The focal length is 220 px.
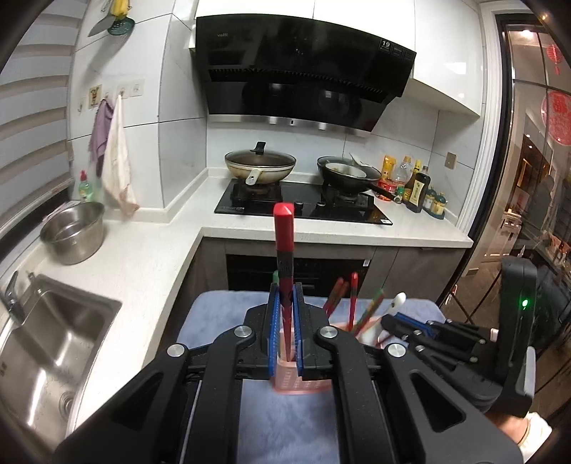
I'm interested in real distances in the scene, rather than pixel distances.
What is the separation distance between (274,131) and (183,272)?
0.914 m

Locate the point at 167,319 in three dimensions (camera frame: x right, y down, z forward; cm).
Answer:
(-27.3, 20.4, 42.5)

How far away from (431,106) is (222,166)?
142.8 centimetres

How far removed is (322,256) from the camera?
844mm

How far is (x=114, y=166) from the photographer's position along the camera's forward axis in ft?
1.778

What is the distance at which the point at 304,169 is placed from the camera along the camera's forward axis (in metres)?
1.253

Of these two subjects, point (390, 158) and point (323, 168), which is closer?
point (323, 168)

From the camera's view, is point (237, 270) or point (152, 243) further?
point (237, 270)

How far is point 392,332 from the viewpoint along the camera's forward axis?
180mm

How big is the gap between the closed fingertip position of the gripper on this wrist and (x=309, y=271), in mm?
769

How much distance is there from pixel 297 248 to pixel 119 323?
637 mm

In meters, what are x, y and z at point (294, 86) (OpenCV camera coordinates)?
(0.039, -0.682, 0.868)

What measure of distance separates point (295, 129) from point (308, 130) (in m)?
0.075

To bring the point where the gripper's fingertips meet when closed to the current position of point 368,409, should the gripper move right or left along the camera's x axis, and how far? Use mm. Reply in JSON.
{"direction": "right", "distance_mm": 22}

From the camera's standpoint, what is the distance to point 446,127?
1021mm

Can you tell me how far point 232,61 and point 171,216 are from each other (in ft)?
2.173

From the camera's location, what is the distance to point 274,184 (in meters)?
1.018

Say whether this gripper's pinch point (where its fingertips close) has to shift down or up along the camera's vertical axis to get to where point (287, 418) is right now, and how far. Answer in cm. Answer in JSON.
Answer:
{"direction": "down", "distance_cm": 29.3}

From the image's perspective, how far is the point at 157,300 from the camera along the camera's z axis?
42.2 centimetres

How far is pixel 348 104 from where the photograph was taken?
939 mm

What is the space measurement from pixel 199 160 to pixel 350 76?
33.25 inches

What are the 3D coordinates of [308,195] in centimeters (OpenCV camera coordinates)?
(11.0, -18.2, 107.8)

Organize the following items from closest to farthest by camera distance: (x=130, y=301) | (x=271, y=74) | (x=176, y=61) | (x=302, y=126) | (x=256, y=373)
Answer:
(x=256, y=373) → (x=130, y=301) → (x=176, y=61) → (x=271, y=74) → (x=302, y=126)

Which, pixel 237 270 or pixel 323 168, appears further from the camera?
pixel 323 168

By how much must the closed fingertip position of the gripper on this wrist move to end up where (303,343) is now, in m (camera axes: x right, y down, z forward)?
(0.007, 0.007, -0.055)

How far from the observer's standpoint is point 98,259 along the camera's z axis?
0.487 m

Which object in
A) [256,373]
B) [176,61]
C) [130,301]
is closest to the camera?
[256,373]
